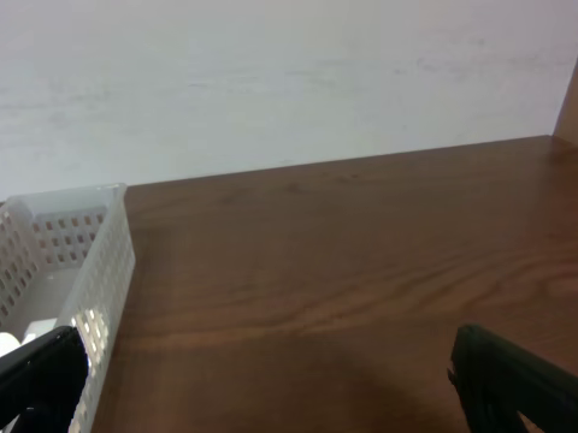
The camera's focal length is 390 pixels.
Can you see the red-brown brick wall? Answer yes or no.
No
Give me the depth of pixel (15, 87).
49.5 centimetres
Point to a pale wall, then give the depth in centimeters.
(240, 72), 54.3 centimetres
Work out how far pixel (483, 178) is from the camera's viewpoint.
55.9 centimetres
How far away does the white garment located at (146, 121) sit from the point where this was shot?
No white garment visible
